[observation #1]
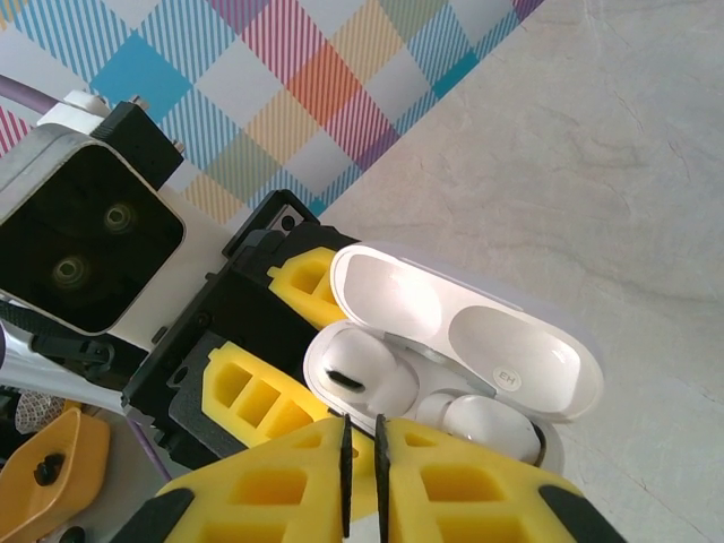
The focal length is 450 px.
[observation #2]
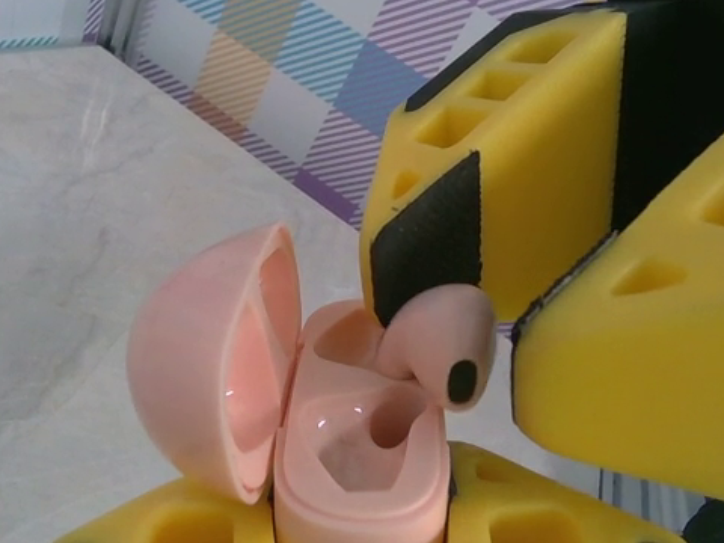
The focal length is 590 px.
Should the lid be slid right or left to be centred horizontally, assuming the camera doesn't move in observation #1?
left
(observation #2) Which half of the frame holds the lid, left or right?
left
